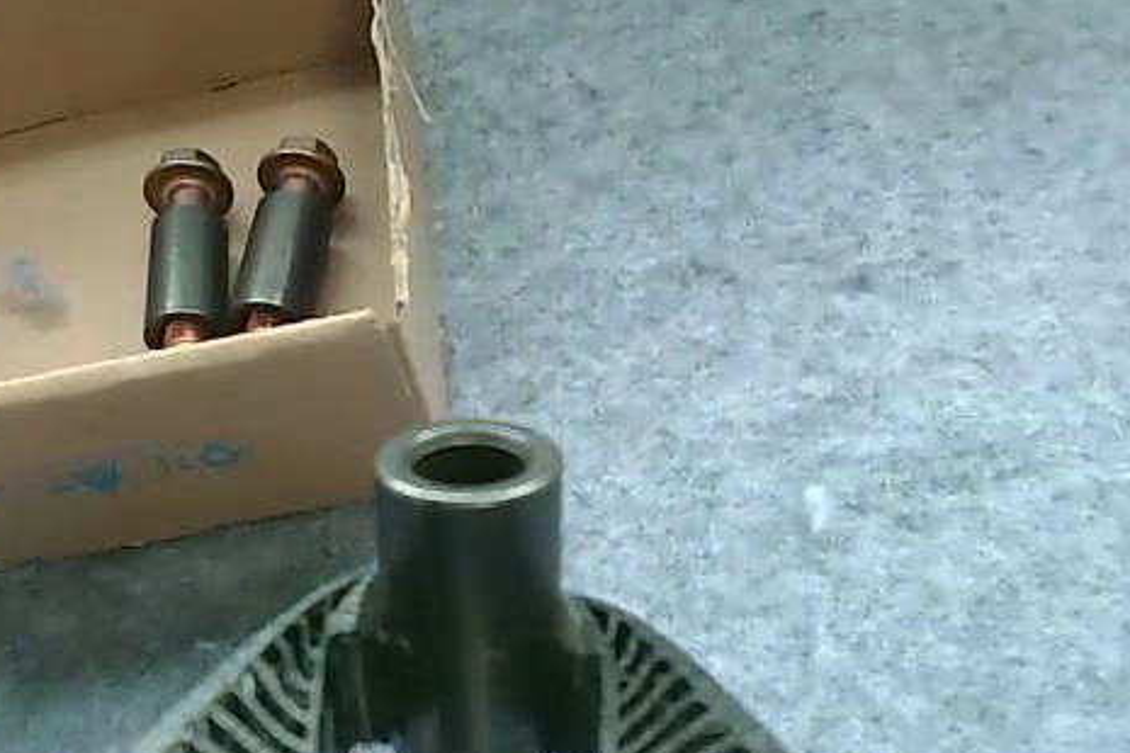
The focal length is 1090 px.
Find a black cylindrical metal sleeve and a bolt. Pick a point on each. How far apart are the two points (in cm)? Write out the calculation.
Black cylindrical metal sleeve: pixel (188, 241), depth ≈ 24.9 cm
Bolt: pixel (188, 193), depth ≈ 26.1 cm
Difference in the image plane ≈ 1.4 cm
Depth difference = 26.1 − 24.9 = 1.2 cm
Distance = √(difference in the image plane² + depth difference²) = √(1.4² + 1.2²) = 1.8 cm
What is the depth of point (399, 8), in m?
0.273
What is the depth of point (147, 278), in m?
0.268
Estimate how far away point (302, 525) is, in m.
0.220
